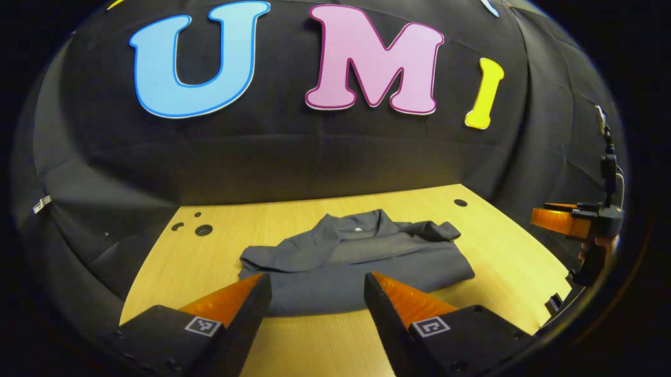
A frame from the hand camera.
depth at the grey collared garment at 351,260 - 0.434 metres.
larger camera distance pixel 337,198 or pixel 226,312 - Pixel 337,198.
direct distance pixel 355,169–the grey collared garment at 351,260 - 0.290 metres.
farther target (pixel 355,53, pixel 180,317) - Pixel 355,53.
